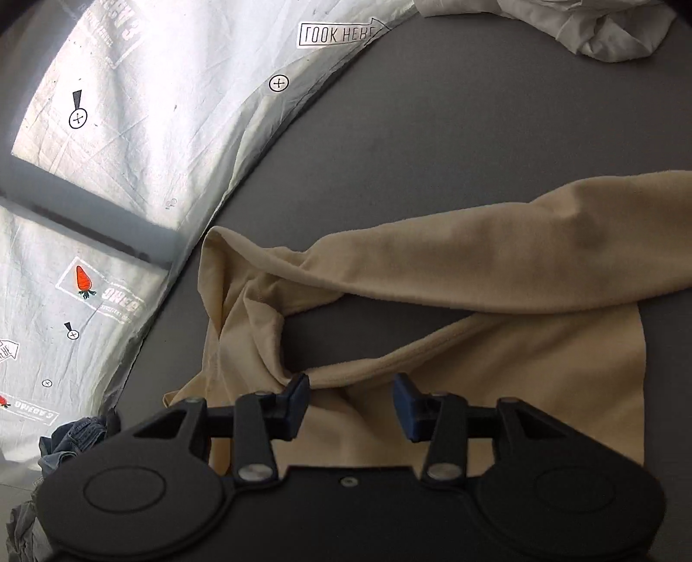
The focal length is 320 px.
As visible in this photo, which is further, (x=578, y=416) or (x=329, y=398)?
(x=329, y=398)

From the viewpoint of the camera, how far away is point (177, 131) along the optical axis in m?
0.343

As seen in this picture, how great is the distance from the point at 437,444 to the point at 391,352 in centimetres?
14.2

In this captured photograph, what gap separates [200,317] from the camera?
38.2 cm

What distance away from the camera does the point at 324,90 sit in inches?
15.21

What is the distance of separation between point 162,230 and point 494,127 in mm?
454

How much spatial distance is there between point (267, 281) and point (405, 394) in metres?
0.208

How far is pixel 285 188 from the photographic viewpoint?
35.1cm

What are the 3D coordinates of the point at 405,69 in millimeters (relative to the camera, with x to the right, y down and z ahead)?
(60, -266, 299)

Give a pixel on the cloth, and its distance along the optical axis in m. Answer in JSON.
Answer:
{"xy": [346, 372], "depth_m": 0.210}

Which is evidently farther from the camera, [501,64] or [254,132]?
[254,132]

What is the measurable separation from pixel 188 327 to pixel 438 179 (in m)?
0.356

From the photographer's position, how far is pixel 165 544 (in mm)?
32

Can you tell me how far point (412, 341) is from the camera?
0.201 meters

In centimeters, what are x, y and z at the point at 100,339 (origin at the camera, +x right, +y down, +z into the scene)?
(-49.9, 7.8, 49.0)

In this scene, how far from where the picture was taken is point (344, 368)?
0.216 metres

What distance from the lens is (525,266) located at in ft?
0.536

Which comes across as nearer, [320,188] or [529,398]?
[529,398]

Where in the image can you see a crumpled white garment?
(583, 26)
